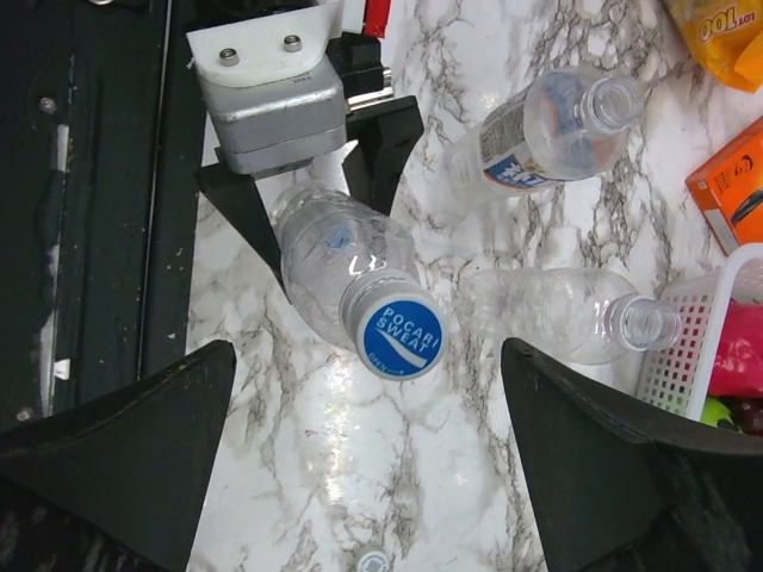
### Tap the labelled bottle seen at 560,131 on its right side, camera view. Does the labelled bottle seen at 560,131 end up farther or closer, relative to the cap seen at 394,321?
closer

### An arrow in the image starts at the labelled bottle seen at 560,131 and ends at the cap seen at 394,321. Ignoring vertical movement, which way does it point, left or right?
left

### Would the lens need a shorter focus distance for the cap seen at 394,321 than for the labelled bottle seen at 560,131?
yes

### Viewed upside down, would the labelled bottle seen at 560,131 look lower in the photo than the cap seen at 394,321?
yes

